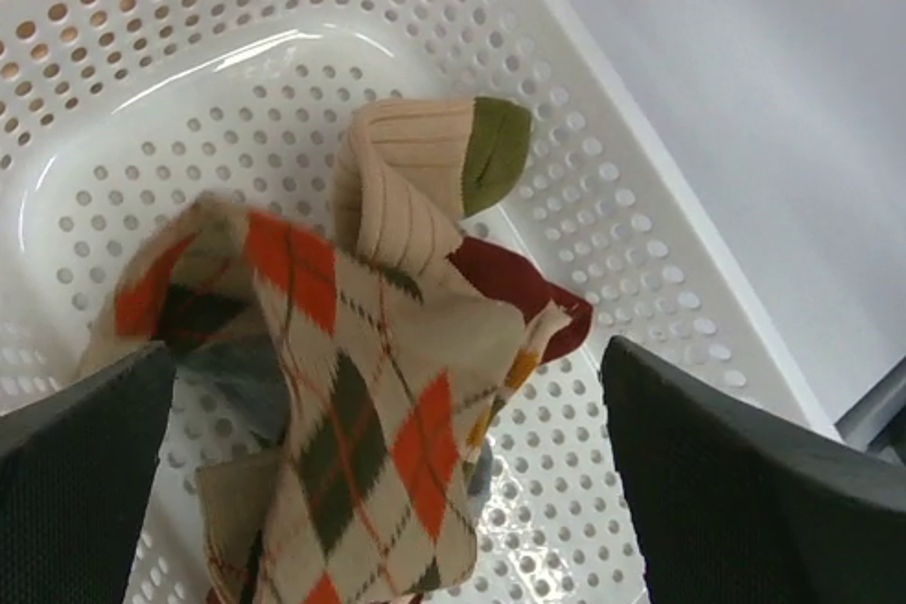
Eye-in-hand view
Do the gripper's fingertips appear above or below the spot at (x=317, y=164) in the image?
below
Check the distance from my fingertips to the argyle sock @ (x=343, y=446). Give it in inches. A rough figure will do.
3
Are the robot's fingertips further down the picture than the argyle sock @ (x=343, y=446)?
no
